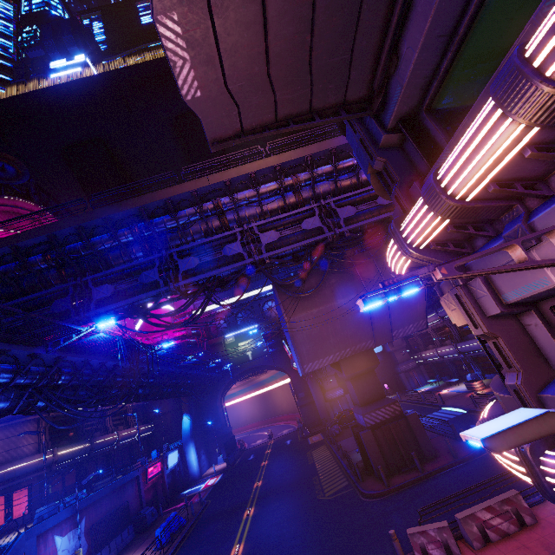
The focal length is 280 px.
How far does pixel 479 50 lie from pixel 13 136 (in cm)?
8018

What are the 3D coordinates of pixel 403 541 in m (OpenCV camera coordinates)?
(5.24, 10.97, 11.52)

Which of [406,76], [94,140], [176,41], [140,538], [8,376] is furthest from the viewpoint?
[94,140]

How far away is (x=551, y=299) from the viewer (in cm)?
484

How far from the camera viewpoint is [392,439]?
18.0 metres

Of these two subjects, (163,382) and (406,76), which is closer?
(406,76)

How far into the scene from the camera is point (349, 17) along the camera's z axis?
509 centimetres

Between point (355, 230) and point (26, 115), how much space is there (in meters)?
74.2

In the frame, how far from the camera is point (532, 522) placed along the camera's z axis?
9.69m

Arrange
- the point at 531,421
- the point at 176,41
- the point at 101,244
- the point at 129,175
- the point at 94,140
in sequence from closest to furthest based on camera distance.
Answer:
the point at 531,421
the point at 176,41
the point at 101,244
the point at 94,140
the point at 129,175

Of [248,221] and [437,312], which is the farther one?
[437,312]

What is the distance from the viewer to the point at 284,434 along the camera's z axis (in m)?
47.7

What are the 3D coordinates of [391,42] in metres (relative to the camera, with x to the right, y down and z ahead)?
(2.23, -4.60, 5.43)

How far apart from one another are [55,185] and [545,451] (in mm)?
88843

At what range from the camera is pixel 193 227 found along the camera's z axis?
1717cm

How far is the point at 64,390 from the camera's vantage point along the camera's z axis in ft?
52.7

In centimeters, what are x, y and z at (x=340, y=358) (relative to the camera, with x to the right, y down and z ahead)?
(461, 594, 2033)

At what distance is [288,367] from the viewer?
4769 cm

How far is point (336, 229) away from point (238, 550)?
1917 centimetres

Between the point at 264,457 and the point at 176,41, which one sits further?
the point at 264,457

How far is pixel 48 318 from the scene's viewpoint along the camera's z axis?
1084 cm

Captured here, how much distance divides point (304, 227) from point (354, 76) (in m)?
10.7

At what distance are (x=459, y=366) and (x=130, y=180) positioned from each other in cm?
7918
